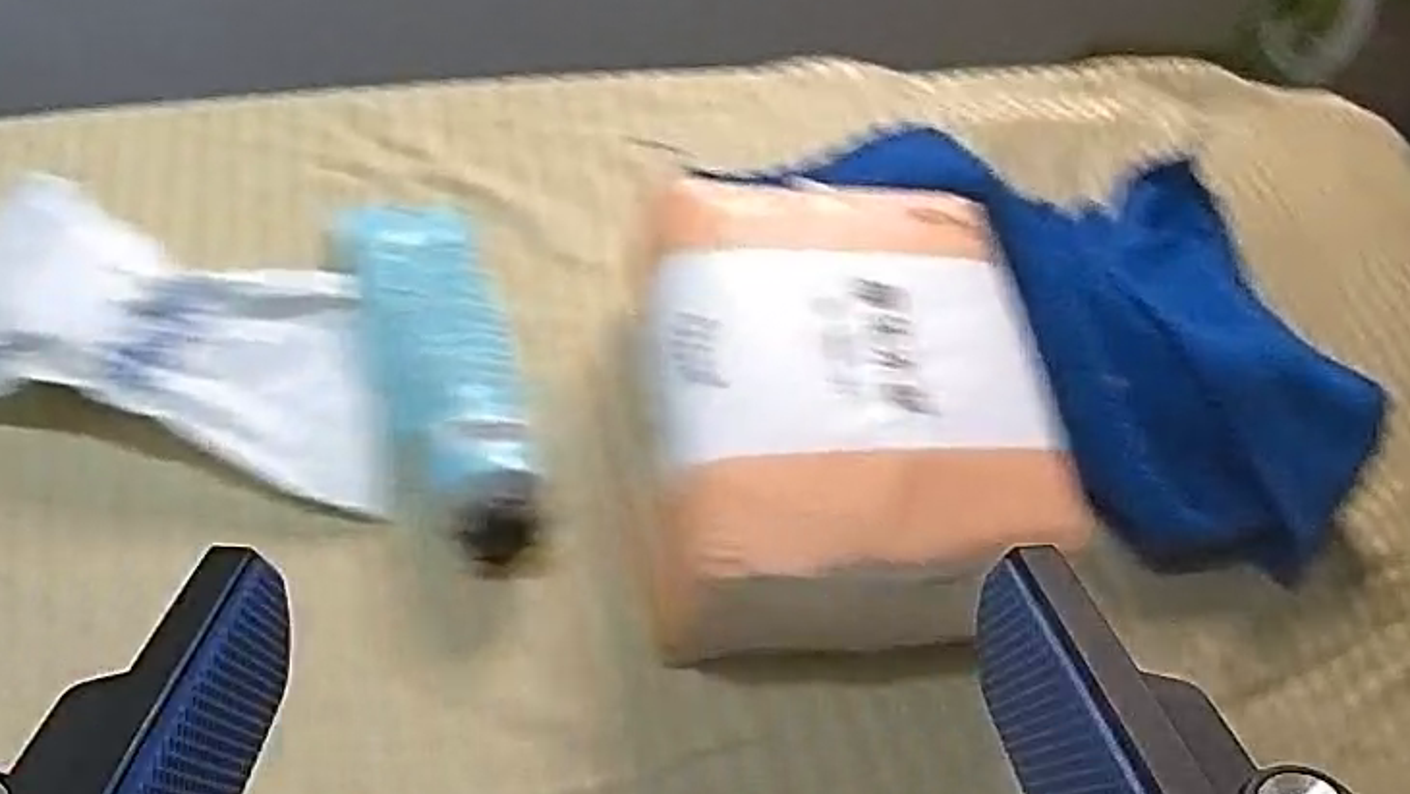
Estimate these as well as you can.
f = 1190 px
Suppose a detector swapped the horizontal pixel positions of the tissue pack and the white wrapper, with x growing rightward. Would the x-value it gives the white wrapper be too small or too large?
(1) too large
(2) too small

(1) too large

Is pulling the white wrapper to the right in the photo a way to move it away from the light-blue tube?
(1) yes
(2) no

(2) no

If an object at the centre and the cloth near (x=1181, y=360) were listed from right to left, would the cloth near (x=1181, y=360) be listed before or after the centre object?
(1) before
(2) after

(1) before

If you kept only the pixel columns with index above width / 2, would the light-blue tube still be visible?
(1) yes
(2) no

(2) no

